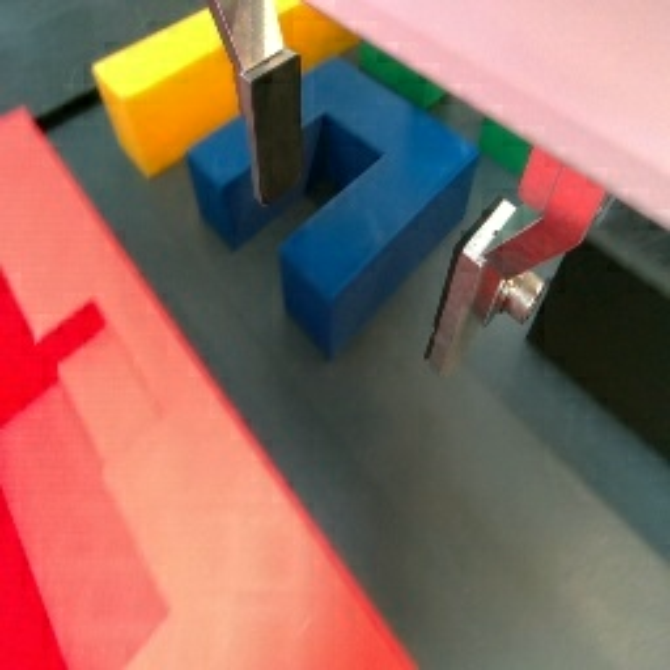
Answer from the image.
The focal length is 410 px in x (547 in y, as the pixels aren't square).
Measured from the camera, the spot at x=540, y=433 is 0.16m away.
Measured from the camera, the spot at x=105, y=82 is 0.21m away.
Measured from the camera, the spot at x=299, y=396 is 0.17m away.
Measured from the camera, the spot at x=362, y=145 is 0.20m away.
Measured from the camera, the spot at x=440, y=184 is 0.18m away.
